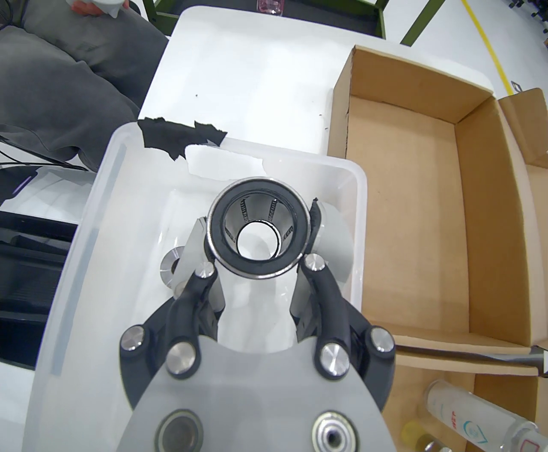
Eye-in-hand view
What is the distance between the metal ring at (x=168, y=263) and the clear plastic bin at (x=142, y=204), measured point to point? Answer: A straight line from the metal ring at (x=168, y=263) to the clear plastic bin at (x=142, y=204) would be 0.080 m long.
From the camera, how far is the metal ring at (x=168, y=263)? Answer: The metal ring at (x=168, y=263) appears at a camera distance of 0.175 m.
